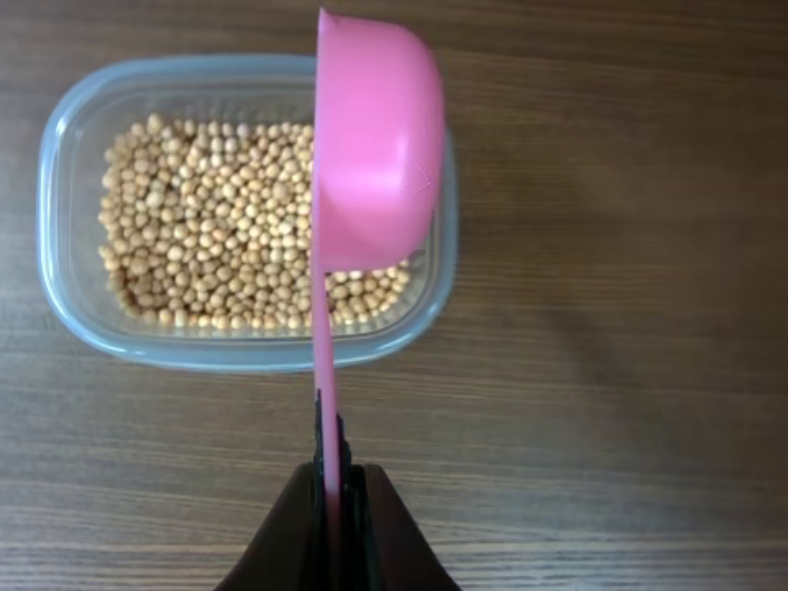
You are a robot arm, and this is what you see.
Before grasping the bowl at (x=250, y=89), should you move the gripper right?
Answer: nope
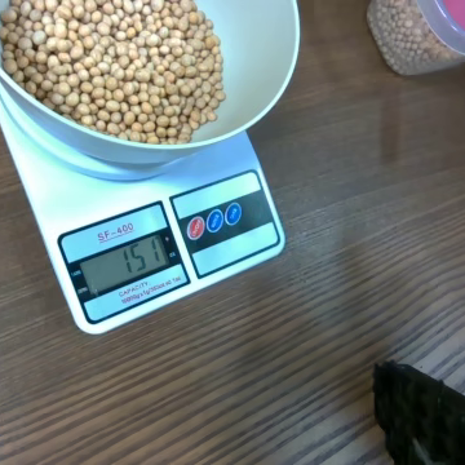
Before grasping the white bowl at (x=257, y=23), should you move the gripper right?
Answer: yep
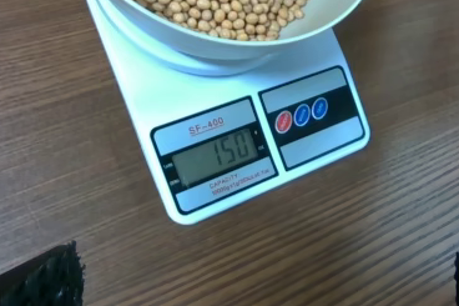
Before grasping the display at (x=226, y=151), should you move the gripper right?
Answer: nope
